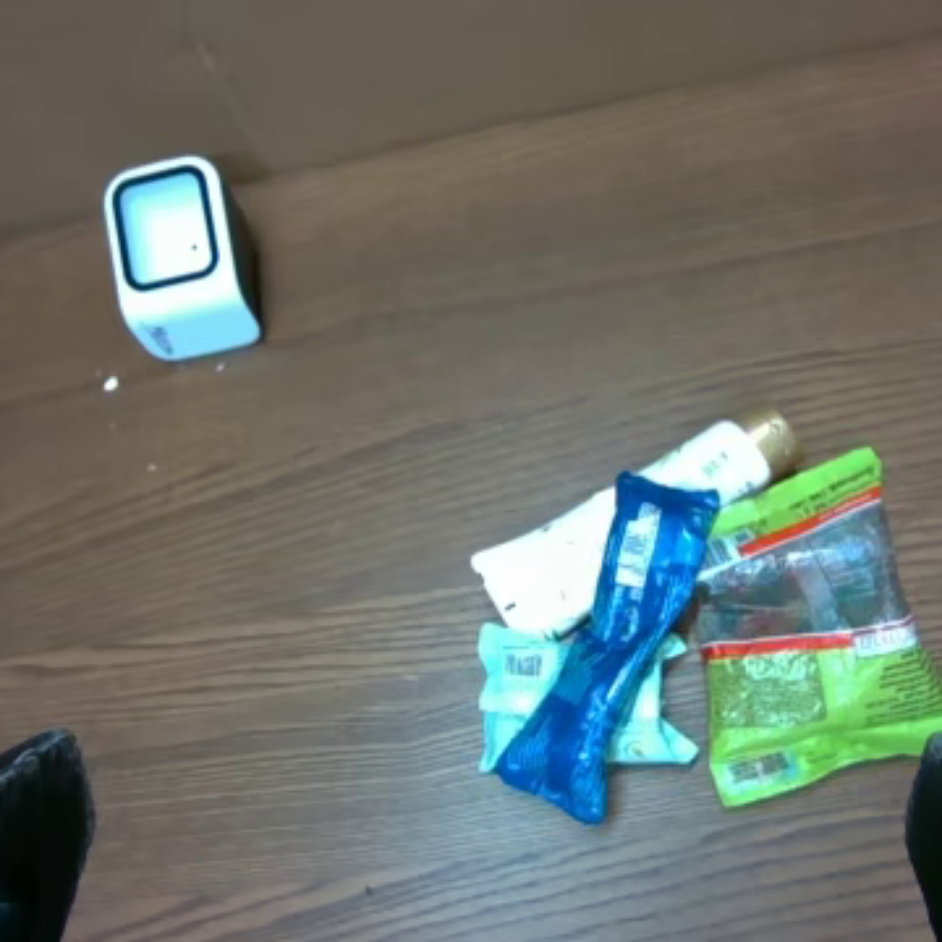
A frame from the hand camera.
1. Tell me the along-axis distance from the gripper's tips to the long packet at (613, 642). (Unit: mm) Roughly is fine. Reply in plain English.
I'd say 315 mm.
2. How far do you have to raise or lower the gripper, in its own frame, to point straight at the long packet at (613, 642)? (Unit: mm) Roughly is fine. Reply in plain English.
It's 211 mm down in the gripper's frame.
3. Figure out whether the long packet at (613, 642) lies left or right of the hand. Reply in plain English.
It's right for the long packet at (613, 642).
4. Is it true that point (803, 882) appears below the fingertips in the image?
Yes.
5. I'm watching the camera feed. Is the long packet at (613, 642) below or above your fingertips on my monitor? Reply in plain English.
In the camera image, the long packet at (613, 642) is above the fingertips.
